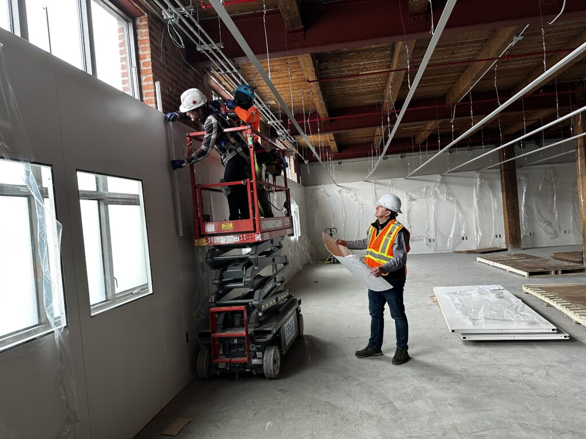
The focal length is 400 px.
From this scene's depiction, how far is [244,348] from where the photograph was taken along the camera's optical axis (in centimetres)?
400

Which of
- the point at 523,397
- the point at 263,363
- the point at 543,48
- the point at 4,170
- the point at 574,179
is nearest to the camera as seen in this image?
the point at 4,170

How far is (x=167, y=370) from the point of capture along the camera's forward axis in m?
3.71

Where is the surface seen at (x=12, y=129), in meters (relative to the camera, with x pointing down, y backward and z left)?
(-0.48, -2.14, 1.50)

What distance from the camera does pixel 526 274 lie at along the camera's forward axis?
26.8ft

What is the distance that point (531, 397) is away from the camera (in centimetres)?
327

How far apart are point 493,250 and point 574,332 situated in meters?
9.01

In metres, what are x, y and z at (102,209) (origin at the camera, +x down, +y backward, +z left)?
(-0.08, -3.14, 1.50)

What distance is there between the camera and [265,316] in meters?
4.42

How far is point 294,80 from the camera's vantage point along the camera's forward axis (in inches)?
291

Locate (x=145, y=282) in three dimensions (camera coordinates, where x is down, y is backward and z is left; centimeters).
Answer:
(56, -355, 132)

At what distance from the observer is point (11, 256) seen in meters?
2.18

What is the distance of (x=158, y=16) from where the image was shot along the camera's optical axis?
453 centimetres

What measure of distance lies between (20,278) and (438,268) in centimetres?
1007

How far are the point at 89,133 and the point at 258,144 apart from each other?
2.09 metres

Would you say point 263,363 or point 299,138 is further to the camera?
point 299,138

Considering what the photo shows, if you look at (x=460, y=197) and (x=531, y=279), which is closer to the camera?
(x=531, y=279)

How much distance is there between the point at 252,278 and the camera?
4055 millimetres

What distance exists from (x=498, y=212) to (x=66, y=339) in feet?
48.6

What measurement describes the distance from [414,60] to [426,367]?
497 cm

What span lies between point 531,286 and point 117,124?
6.52 meters

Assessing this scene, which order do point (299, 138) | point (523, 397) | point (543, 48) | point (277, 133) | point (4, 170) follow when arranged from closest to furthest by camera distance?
point (4, 170), point (523, 397), point (543, 48), point (277, 133), point (299, 138)

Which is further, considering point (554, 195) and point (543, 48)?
point (554, 195)
